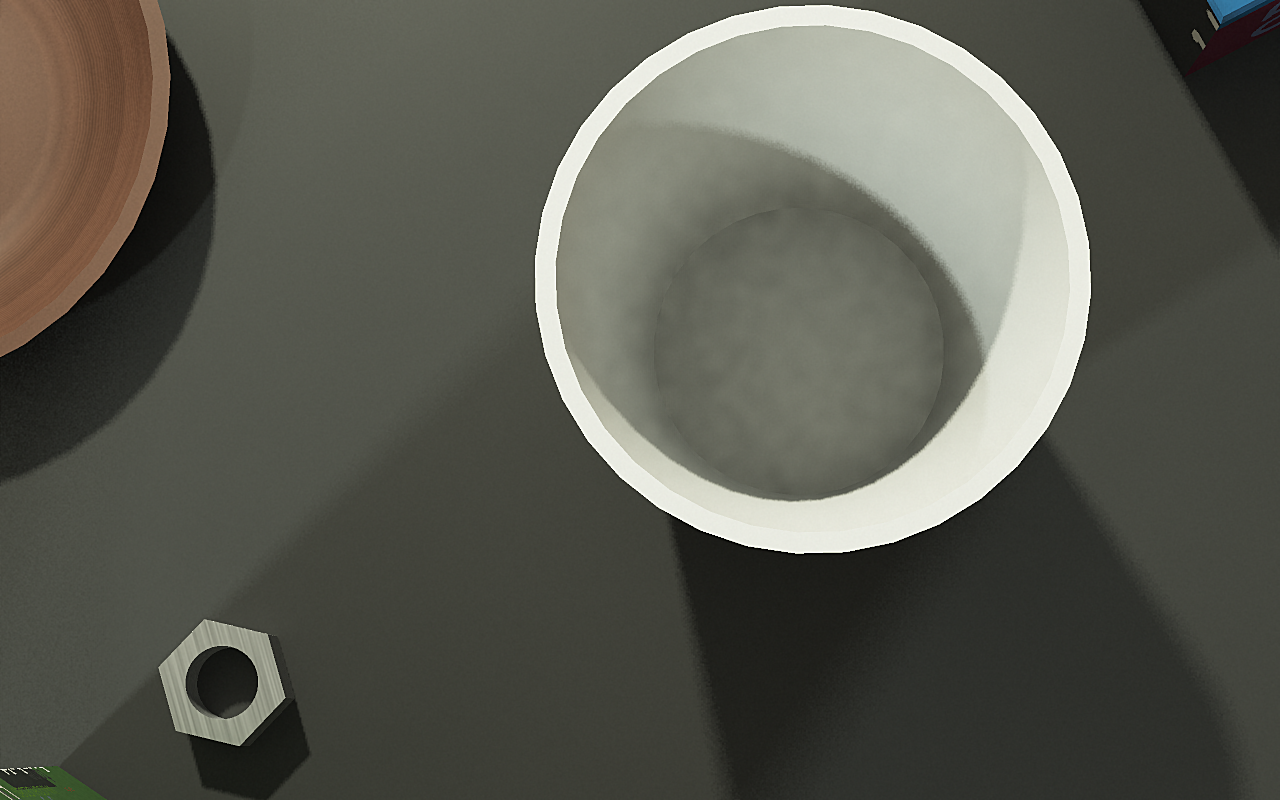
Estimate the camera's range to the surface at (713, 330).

47.0 cm

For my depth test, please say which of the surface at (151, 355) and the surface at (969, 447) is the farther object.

the surface at (151, 355)

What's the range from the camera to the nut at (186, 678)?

46.1 cm

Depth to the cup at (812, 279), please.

47.1 cm

